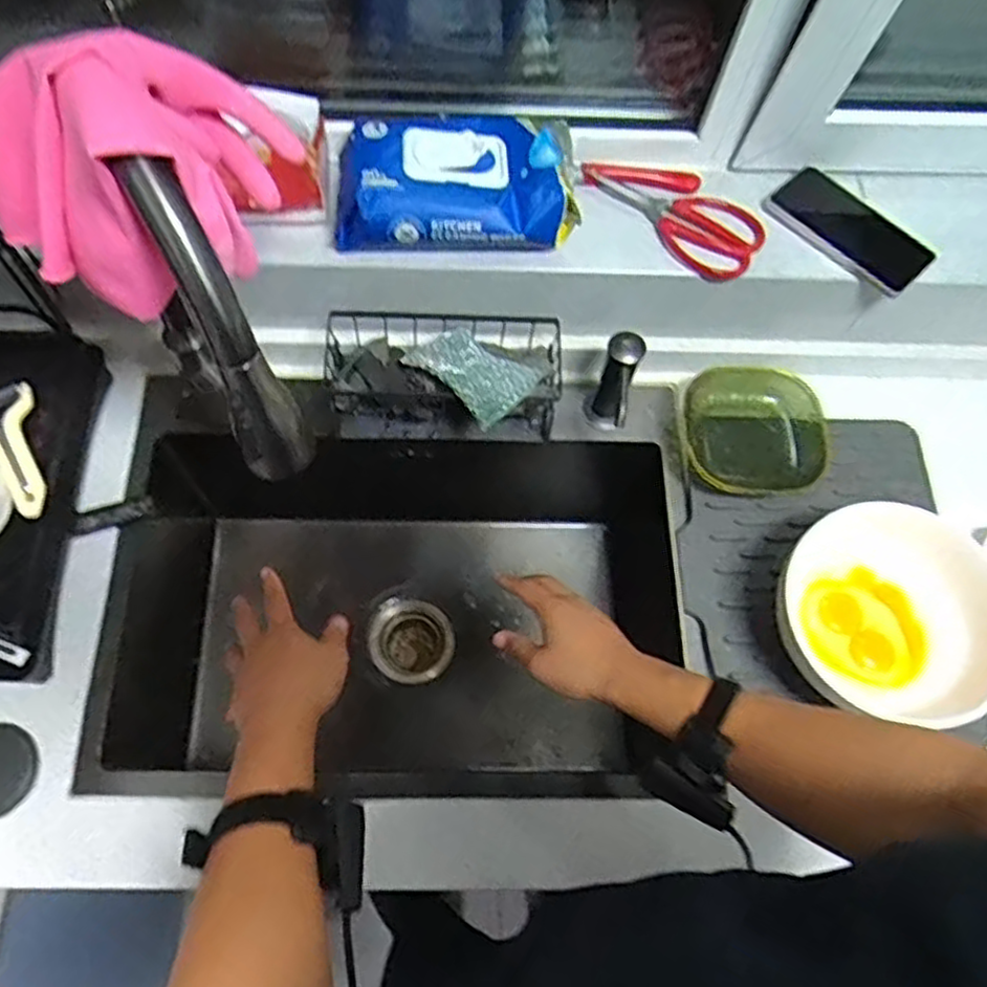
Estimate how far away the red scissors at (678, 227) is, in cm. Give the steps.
Edges: (584, 162), (747, 270)
Real span parallel to the image plane ≈ 19.9 cm
Span in pixels = √((747 - 584)² + (270 - 162)²) = 196 px
Focal length ≈ 750 px
Distance from the camera = focal length · real span / span in pixels = 750 · 19.9 / 196 = 76.1 cm
